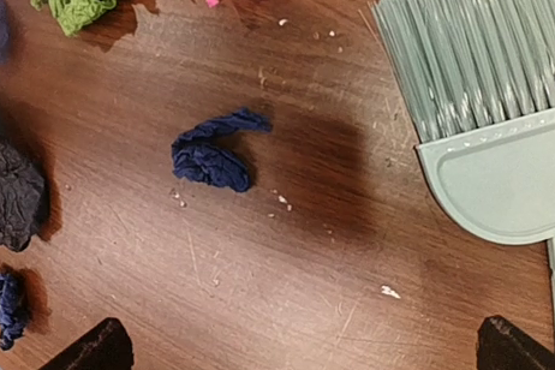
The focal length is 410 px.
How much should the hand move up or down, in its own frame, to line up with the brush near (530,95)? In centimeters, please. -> 4.0 up
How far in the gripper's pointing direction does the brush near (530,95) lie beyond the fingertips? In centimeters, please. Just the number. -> 8.4
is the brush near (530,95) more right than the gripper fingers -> yep
